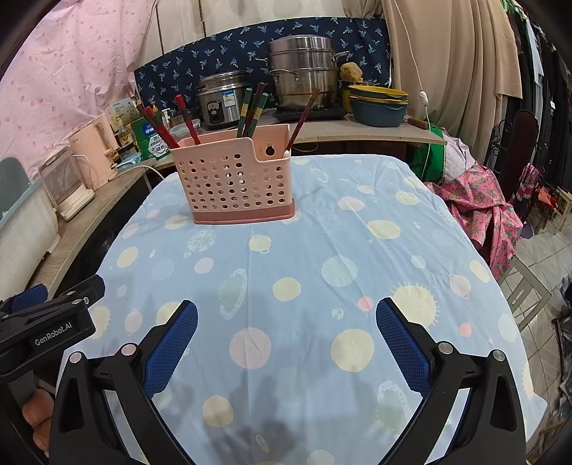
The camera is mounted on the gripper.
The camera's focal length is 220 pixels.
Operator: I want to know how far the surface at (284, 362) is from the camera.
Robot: 20 centimetres
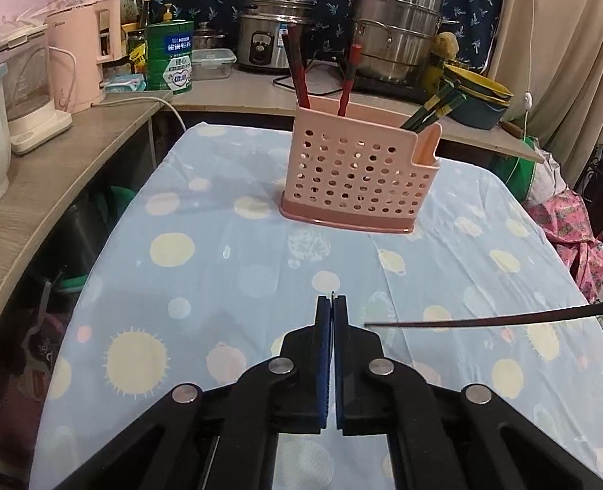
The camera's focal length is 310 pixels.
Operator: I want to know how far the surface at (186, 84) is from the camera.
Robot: 67 centimetres
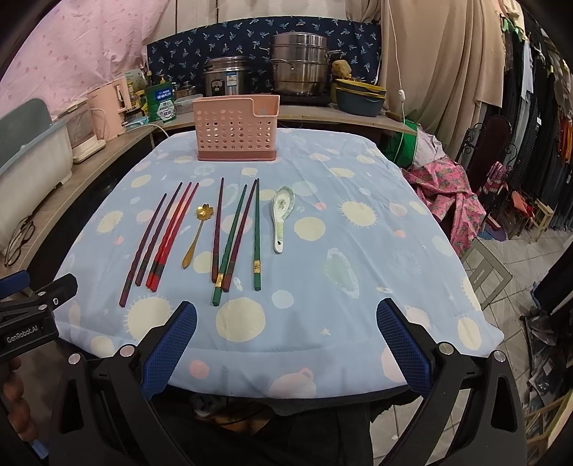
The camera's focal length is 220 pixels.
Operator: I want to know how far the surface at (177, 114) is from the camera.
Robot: 83 centimetres
